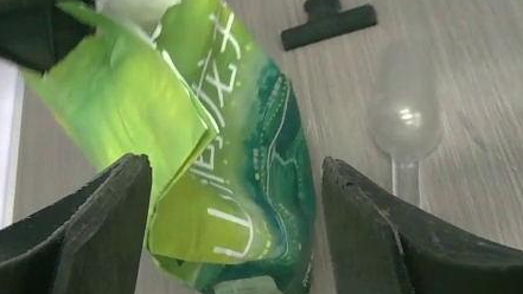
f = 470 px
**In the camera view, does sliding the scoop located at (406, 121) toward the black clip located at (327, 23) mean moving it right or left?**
left

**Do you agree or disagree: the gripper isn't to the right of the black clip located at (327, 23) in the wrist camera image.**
agree

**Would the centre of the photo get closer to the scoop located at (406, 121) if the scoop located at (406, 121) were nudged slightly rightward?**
no

